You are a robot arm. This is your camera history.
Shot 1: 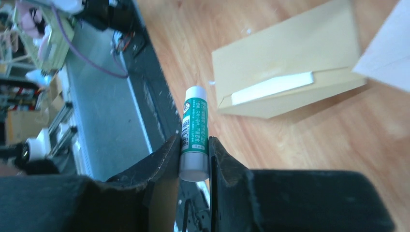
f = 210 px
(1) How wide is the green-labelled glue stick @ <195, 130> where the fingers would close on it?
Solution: 1.8 cm
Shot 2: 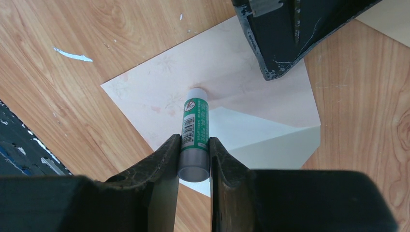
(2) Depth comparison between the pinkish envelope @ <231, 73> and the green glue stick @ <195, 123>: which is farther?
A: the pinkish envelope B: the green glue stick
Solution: A
